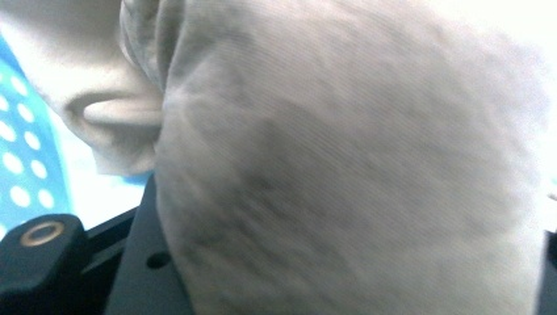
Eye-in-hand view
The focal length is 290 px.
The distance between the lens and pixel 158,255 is 2 inches.
